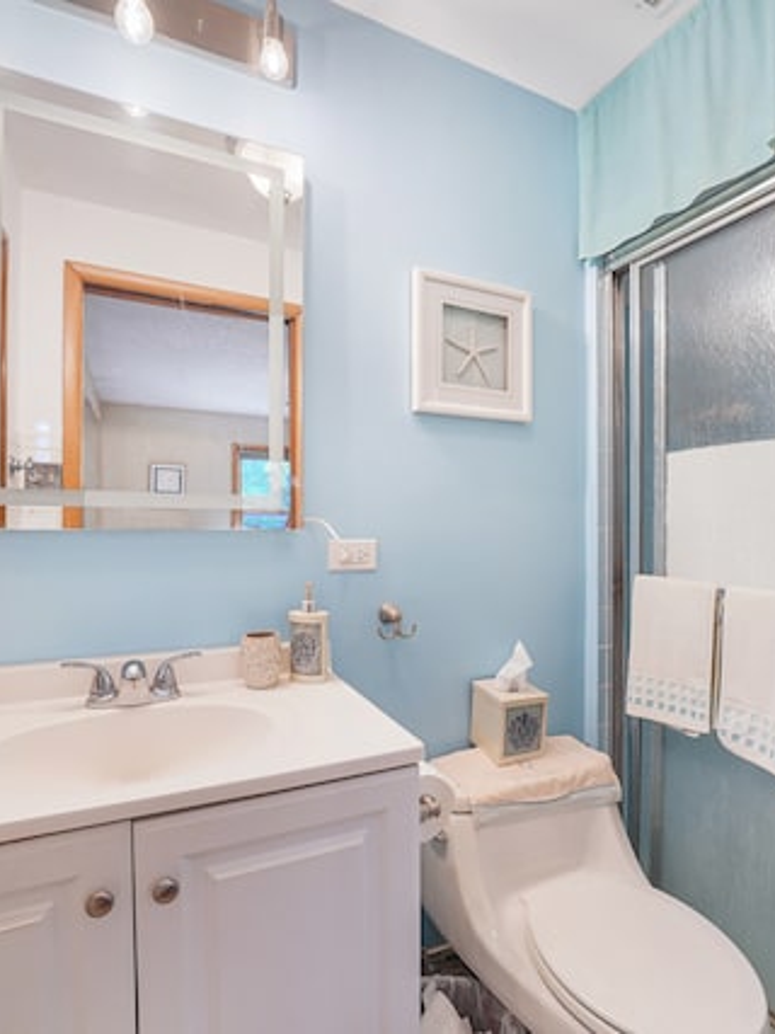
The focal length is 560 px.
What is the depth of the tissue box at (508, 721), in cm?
135.5
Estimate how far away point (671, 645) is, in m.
1.302
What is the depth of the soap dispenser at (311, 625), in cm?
116.6
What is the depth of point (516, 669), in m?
1.373
